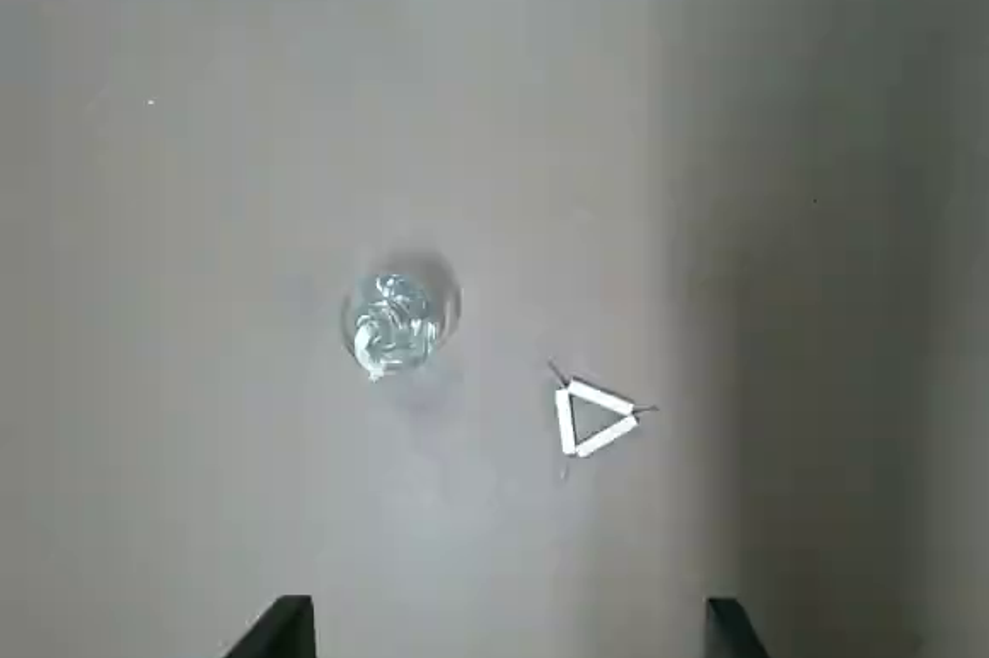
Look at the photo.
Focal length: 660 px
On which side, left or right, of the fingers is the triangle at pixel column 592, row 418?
Right.

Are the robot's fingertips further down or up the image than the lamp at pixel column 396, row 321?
Down.

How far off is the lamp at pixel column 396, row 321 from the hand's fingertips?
0.386 m.

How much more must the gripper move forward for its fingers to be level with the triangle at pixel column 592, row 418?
0.406 m.

